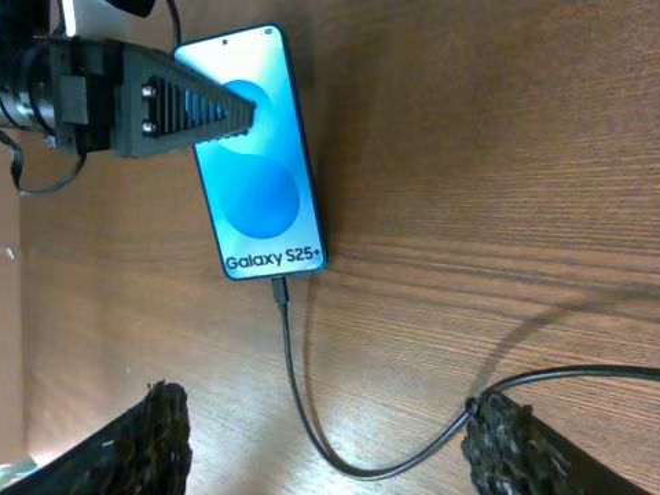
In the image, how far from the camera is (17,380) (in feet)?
2.758

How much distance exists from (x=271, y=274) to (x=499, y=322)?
0.151 m

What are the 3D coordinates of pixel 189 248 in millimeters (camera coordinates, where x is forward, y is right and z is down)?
(436, -137, 1)

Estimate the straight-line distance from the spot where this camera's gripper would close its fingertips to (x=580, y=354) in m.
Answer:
0.161

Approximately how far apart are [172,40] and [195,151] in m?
0.227

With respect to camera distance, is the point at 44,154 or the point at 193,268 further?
the point at 44,154

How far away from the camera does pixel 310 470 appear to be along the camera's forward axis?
0.328 meters

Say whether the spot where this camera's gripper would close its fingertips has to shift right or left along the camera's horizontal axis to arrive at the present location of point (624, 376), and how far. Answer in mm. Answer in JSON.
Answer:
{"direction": "right", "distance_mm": 129}

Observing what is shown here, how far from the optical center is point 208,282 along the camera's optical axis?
1.358ft

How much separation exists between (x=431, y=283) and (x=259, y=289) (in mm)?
157

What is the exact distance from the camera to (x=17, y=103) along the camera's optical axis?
273mm

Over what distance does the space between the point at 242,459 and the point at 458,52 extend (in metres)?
0.353

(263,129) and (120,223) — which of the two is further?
(120,223)

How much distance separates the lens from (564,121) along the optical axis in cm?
20.9

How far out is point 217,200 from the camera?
302 millimetres

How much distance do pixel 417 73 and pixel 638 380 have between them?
7.64 inches

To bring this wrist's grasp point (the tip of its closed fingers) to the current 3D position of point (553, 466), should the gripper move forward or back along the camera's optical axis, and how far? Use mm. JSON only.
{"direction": "back", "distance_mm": 32}

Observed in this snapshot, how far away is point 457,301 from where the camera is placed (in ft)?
0.810

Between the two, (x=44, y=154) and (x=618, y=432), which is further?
(x=44, y=154)

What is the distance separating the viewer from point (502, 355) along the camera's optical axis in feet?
0.756

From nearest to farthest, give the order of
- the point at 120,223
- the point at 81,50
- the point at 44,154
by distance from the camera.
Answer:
the point at 81,50, the point at 120,223, the point at 44,154

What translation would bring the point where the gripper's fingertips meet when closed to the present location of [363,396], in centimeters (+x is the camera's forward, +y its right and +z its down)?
(19.8, 2.1, 6.3)

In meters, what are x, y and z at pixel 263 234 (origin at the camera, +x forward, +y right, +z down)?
(0.303, -0.045, -0.009)

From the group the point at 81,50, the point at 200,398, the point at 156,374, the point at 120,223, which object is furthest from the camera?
the point at 120,223

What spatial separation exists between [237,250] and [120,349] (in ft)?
1.083

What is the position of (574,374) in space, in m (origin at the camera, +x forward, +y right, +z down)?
(0.206, 0.114, 0.060)

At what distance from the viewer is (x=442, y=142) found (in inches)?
9.93
